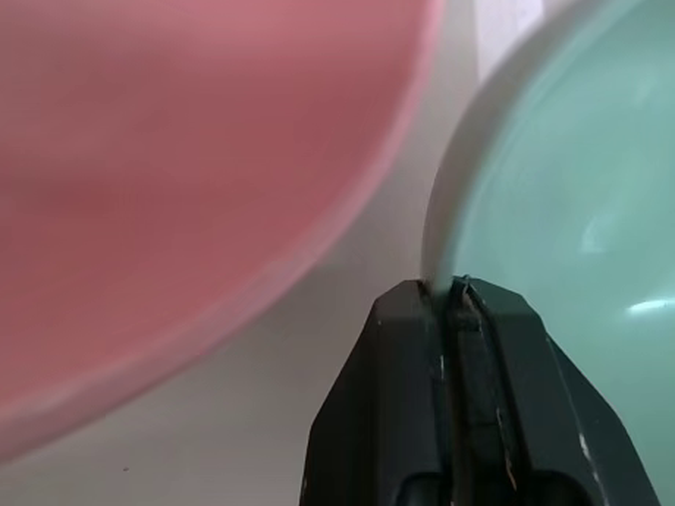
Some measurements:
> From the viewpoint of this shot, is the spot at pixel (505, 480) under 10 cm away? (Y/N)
Y
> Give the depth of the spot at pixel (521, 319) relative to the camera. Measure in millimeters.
I'd estimate 73 mm.
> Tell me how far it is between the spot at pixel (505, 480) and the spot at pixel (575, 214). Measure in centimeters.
I'd say 8.0 cm.
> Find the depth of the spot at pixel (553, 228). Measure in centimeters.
Its depth is about 12.4 cm.
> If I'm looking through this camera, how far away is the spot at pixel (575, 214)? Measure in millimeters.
Depth: 125 mm.
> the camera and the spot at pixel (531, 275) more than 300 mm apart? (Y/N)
N
